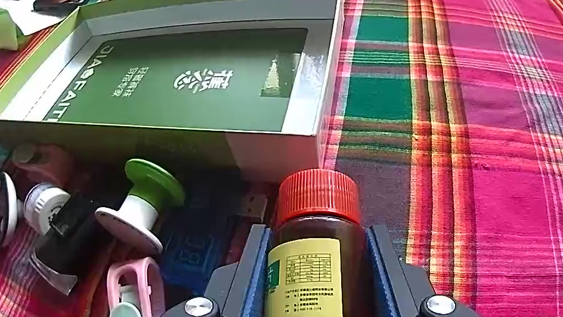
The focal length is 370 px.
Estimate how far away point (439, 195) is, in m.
0.161
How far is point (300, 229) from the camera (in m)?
0.102
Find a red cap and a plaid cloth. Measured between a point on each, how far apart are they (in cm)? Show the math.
Red cap: pixel (311, 191), depth ≈ 11.1 cm
Plaid cloth: pixel (526, 162), depth ≈ 16.8 cm
Offset across the image ≈ 11.1 cm
Depth offset = 16.8 - 11.1 = 5.7 cm
Distance = sqrt(offset across the image^2 + depth offset^2) = sqrt(11.1^2 + 5.7^2) = 12.5 cm
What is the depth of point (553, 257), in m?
0.133
